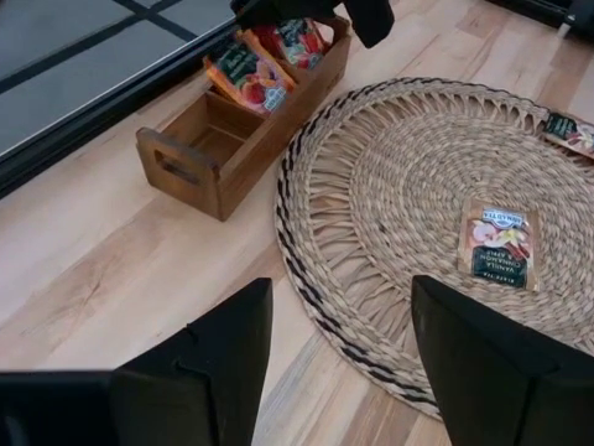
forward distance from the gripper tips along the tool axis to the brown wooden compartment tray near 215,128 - 28.5 cm.
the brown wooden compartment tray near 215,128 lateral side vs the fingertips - Left.
